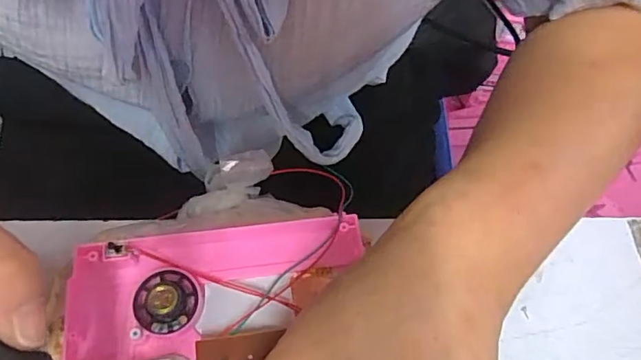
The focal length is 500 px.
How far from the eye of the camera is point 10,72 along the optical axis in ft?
1.383

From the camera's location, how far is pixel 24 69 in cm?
42.5

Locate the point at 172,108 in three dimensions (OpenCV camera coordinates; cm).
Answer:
(-7.7, -3.7, 26.5)

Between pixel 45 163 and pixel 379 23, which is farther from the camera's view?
pixel 45 163

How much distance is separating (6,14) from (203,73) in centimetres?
8.9

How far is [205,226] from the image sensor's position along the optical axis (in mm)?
249

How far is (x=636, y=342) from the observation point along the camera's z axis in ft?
0.889

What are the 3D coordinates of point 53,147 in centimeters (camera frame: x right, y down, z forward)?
(-22.2, -2.7, 42.1)

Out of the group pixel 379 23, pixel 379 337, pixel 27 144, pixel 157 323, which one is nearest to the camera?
pixel 379 337

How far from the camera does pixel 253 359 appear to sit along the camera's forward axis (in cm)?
21.6

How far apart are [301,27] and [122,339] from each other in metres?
0.166

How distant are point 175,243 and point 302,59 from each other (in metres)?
0.112

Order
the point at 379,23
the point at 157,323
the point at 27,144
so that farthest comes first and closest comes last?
1. the point at 27,144
2. the point at 379,23
3. the point at 157,323

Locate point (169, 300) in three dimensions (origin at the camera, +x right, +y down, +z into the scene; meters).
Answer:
(-0.067, 0.054, 0.224)

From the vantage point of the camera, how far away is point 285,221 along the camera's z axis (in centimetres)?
25.0

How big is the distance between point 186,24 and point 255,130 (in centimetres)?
11.2

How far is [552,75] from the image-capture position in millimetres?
236

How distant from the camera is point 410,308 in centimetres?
15.3

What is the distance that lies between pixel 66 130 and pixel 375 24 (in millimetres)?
296

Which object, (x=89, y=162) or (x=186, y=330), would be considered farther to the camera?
(x=89, y=162)

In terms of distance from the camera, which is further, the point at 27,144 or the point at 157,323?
the point at 27,144

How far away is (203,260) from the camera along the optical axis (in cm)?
24.3

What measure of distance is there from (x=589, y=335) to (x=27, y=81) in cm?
45.2
